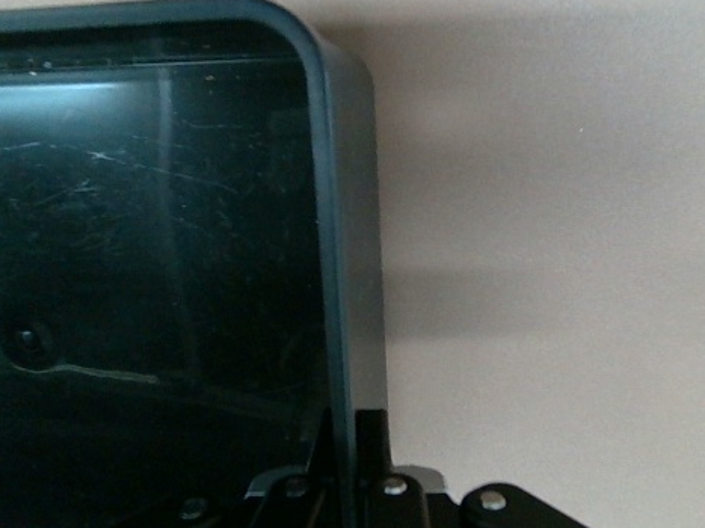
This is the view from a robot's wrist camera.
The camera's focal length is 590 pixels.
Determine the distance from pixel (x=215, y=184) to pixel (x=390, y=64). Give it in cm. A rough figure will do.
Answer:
8 centimeters
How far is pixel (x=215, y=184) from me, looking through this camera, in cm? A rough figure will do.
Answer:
22 centimeters
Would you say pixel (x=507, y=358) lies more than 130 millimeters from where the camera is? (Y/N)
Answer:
Y
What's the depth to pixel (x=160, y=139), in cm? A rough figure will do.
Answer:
22 centimeters
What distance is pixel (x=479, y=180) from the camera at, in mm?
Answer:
205 millimeters
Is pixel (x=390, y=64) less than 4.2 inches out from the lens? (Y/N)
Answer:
N
